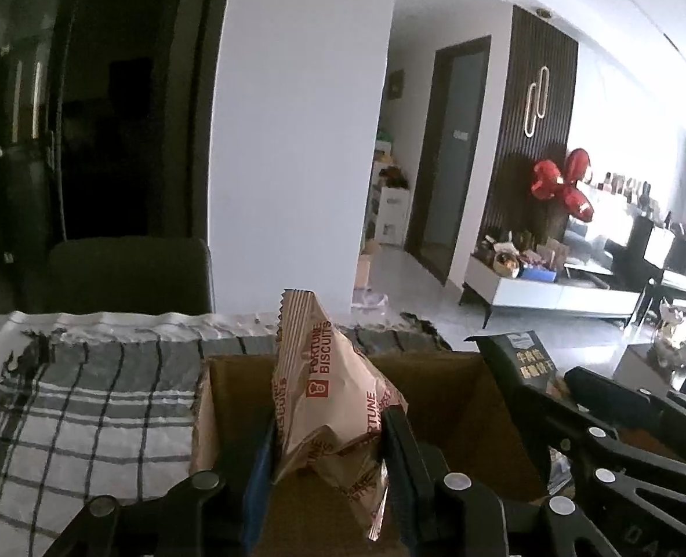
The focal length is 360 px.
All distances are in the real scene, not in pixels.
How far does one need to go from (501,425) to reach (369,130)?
47.54 inches

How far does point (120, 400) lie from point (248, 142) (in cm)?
103.2

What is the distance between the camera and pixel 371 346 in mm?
549

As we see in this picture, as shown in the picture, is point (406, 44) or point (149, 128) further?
point (406, 44)

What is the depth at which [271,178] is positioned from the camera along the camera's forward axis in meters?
1.24

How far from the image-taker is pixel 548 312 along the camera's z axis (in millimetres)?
2353

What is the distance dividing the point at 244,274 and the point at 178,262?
76.6 centimetres

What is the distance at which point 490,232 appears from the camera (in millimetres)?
2413

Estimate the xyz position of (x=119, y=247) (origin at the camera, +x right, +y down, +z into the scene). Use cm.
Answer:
(-42.1, -7.1, 58.2)

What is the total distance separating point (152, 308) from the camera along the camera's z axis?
585 millimetres

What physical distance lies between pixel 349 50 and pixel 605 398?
1326mm

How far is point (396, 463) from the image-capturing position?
8.5 cm

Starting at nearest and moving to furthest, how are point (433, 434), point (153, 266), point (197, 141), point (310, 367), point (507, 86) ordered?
point (310, 367) < point (433, 434) < point (153, 266) < point (197, 141) < point (507, 86)

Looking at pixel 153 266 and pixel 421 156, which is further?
pixel 421 156

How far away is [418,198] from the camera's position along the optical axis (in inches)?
134.89

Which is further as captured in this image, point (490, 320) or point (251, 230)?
point (490, 320)

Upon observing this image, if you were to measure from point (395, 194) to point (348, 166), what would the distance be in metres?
2.28

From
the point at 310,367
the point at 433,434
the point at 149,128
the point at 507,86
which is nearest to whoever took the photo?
the point at 310,367

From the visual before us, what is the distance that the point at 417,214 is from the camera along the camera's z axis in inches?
136.34

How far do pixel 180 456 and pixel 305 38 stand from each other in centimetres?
128.6

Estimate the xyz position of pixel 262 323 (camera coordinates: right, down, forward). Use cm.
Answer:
(-13.3, 7.3, 57.9)

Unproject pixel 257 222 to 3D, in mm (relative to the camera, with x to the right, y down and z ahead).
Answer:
(-314, -214, 1296)

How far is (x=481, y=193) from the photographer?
2383mm
